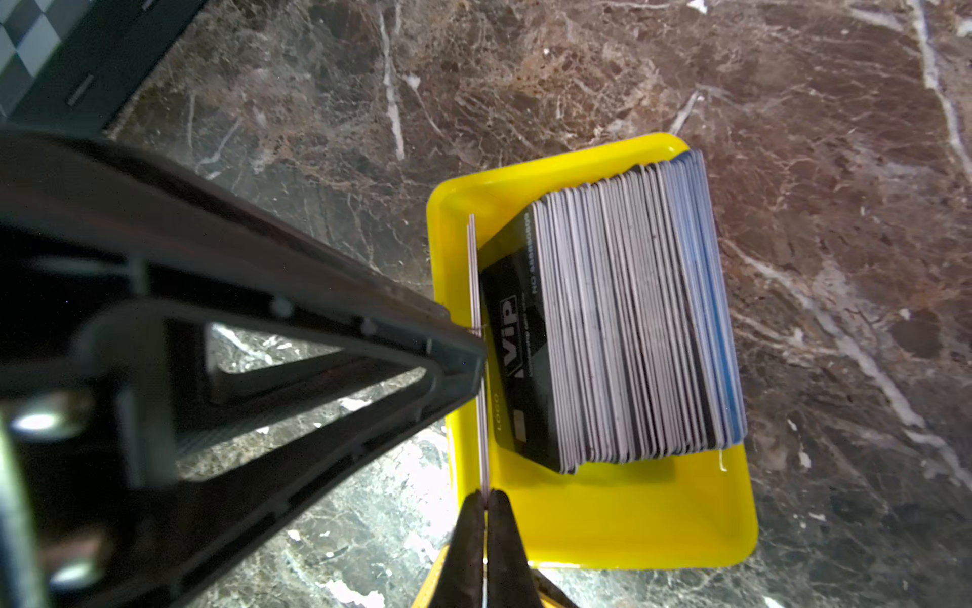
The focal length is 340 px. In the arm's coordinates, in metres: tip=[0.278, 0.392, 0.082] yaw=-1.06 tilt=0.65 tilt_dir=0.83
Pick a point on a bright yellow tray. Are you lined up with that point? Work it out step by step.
Bright yellow tray: at (670, 511)
Where the gripper would land if lowered vertically: (510, 457)
Gap right in the picture ≈ 0.060 m
Gap up in the picture ≈ -0.012 m
Picture right, in the arm's axes = (cos(yaw), sin(yaw)) = (cos(-1.06), sin(-1.06)) = (0.489, -0.872)
Picture up, in the arm's axes = (-sin(yaw), cos(yaw)) = (0.872, 0.489)
Move = gap right × picture right + gap up × picture up = 0.060 × (0.489, -0.872) + (-0.012) × (0.872, 0.489) = (0.019, -0.058) m
Target = tip + move = (0.278, 0.392) + (0.019, -0.058) = (0.297, 0.334) m
Length of the move = √(0.019² + (-0.058)²) = 0.061 m
Lined up (within 0.02 m)? 0.061 ≥ 0.02, so no
